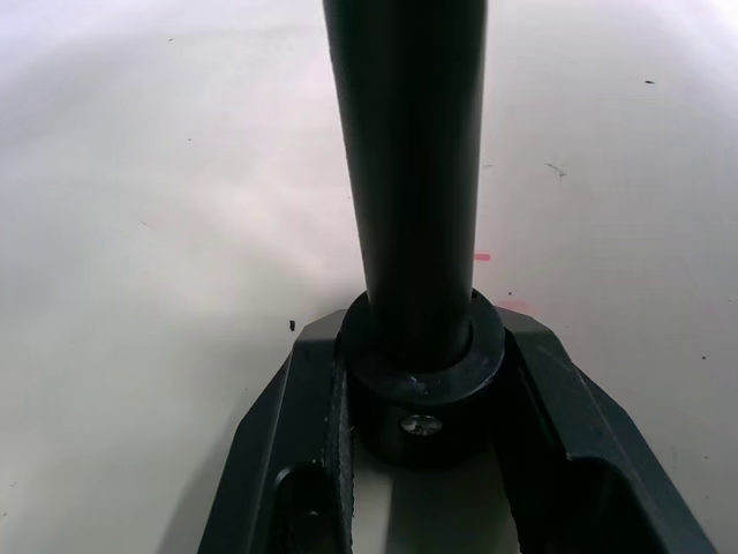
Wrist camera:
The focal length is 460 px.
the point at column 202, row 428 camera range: 9.6 cm.
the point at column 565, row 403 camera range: 6.2 cm.
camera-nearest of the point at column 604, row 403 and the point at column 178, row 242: The point at column 604, row 403.
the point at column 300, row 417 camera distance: 6.2 cm.
